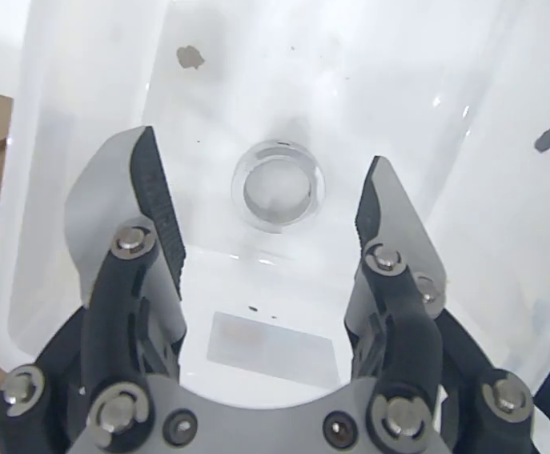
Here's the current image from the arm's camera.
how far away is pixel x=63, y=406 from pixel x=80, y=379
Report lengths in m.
roughly 0.005 m

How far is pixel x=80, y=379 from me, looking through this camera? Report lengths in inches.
The depth is 3.0 in.

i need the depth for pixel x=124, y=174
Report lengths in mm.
Somewhere near 100 mm.

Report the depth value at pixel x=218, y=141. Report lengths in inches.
Somewhere near 7.9 in.

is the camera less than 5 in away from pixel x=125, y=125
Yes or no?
no

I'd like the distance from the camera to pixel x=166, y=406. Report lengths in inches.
It's 2.6 in away.

